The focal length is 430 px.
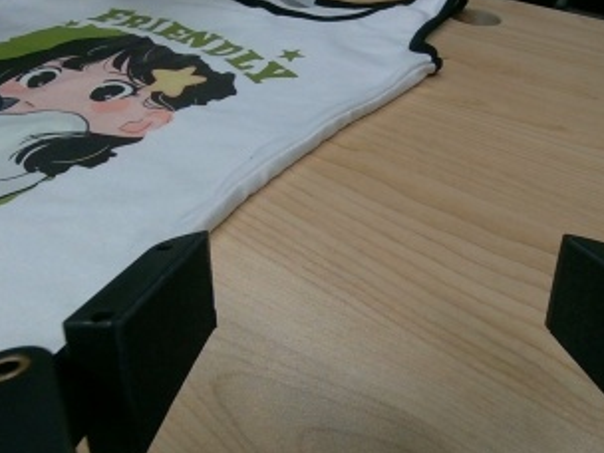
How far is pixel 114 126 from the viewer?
0.742ft

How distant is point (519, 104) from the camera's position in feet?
0.848

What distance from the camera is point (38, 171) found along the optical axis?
198 mm

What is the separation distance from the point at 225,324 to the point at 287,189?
7.2 centimetres

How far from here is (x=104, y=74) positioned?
0.876ft

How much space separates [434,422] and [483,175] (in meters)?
0.128

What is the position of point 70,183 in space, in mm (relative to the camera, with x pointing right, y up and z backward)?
(-97, 18, -192)

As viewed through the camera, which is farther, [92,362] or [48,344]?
[48,344]

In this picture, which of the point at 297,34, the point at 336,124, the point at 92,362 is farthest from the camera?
the point at 297,34

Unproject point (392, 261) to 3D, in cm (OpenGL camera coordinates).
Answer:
(3.5, -1.3, -16.3)

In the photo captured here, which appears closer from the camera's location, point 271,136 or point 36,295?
point 36,295

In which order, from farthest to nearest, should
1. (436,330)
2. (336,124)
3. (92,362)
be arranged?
(336,124), (436,330), (92,362)

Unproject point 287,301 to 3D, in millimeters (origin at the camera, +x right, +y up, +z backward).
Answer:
(-5, -26, -150)

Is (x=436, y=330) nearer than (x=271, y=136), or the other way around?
(x=436, y=330)

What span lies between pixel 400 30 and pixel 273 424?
0.309 metres

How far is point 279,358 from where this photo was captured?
5.29 inches

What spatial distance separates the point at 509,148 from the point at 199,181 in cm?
16.0

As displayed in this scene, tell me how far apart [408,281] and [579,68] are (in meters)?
0.261

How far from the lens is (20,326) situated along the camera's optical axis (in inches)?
5.48

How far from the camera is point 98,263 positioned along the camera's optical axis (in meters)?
0.158

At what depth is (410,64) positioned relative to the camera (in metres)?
0.279

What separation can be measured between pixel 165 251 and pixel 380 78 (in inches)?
8.73

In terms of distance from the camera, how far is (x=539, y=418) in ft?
0.390
